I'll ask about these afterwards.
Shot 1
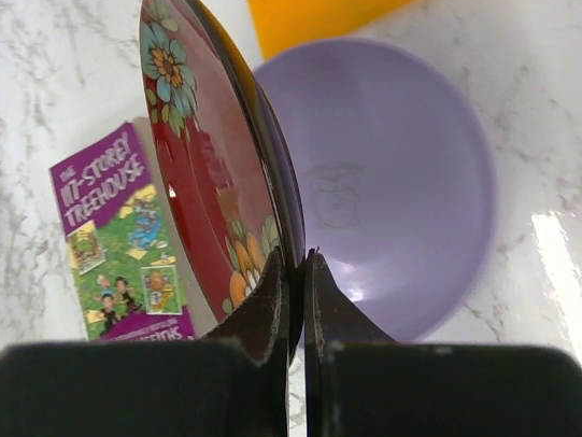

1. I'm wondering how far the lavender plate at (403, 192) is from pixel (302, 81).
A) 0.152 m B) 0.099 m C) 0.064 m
B
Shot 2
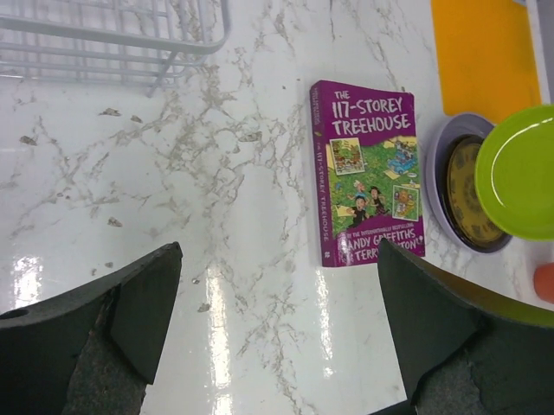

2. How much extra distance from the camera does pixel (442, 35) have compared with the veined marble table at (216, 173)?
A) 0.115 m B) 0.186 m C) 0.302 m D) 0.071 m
B
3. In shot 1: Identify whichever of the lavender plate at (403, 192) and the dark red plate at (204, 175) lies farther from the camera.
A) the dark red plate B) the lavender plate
B
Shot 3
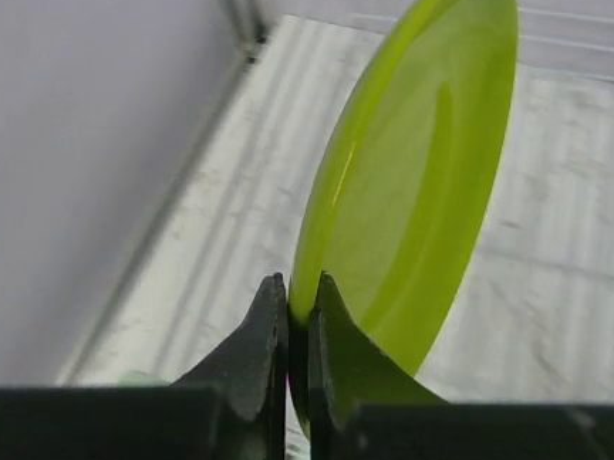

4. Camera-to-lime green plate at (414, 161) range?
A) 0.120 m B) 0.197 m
B
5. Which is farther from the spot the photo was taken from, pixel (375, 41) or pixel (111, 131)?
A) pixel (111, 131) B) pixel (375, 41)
B
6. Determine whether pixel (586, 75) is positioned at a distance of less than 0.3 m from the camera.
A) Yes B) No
B
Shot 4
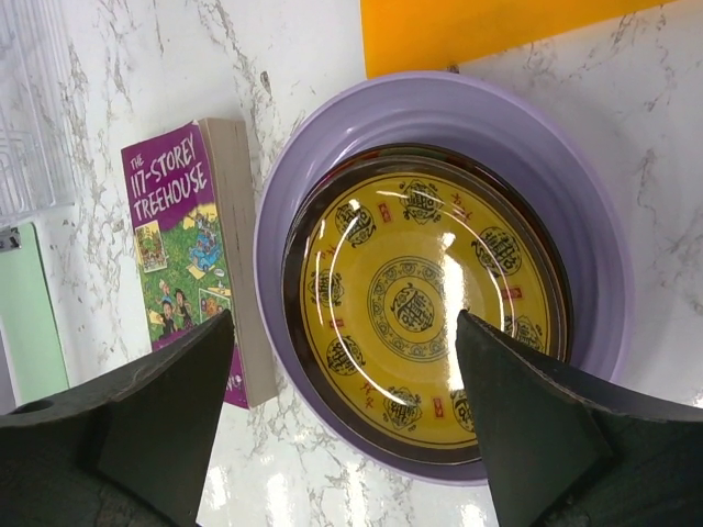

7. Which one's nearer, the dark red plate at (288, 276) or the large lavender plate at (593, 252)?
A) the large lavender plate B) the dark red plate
A
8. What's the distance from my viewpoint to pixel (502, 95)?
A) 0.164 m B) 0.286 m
A
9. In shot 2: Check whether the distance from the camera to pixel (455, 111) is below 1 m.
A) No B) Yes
B
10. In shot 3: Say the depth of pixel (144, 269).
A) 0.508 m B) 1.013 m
A
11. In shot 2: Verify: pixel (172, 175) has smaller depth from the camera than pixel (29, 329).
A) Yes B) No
B
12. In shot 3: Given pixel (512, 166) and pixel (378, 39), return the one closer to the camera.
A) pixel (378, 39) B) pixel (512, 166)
B
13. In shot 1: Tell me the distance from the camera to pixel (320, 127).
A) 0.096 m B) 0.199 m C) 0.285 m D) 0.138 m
C
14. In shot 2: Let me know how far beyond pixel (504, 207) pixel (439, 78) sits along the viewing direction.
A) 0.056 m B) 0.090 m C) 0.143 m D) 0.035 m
B
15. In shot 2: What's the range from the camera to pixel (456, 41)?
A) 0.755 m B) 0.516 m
B
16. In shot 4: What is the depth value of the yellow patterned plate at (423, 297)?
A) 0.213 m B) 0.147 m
A
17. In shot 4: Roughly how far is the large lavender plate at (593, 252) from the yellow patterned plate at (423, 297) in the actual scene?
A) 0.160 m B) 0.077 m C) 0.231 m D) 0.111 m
B
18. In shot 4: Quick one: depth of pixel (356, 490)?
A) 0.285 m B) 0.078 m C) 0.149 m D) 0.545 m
A
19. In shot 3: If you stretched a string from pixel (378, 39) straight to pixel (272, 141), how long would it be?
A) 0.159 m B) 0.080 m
A
